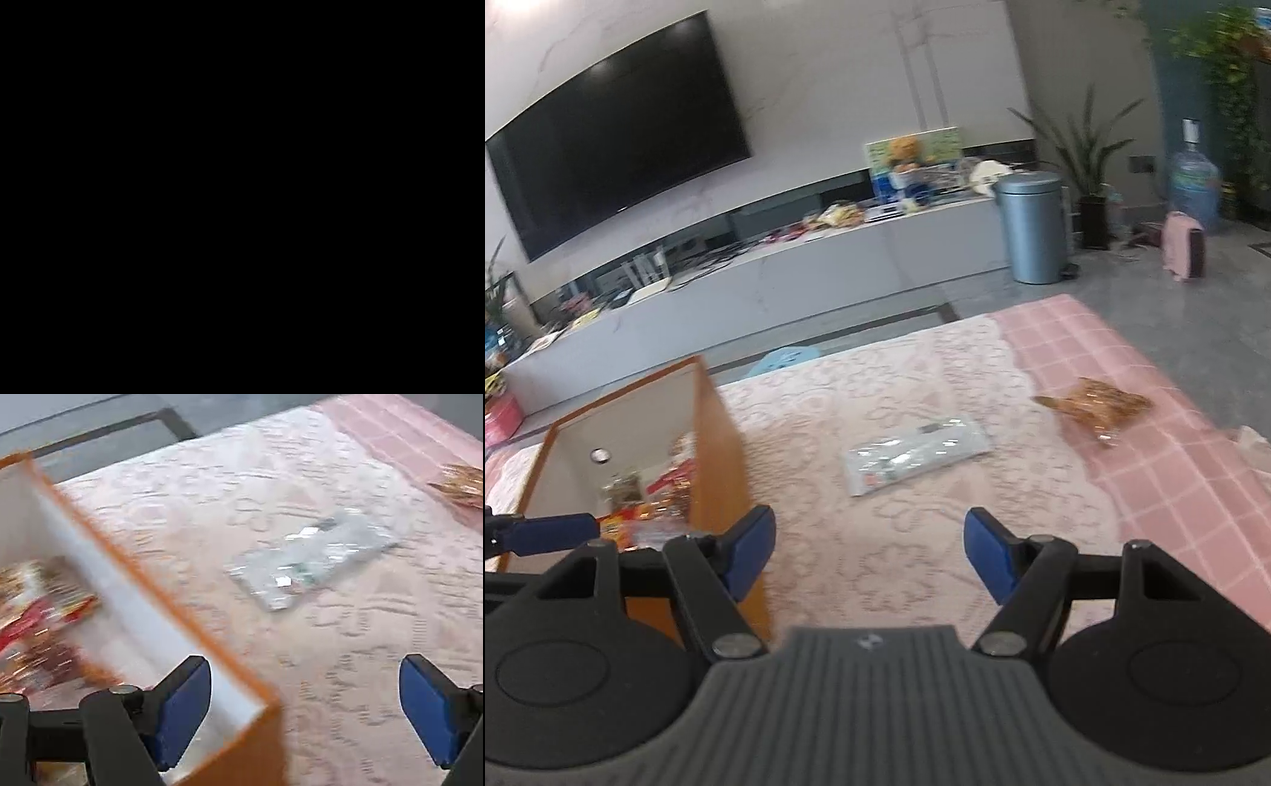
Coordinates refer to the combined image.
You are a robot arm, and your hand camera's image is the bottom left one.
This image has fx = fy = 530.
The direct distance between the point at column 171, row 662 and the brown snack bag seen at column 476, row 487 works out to 34.7 cm.
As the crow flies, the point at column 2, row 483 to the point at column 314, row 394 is 143.4 cm.
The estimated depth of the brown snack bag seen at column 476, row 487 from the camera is 47.4 cm.
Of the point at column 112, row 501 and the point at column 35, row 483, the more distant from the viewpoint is the point at column 112, row 501.
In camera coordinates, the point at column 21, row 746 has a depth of 8.1 cm.
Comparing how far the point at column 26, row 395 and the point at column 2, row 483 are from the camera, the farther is the point at column 26, row 395.
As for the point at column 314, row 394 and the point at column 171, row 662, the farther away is the point at column 314, row 394.
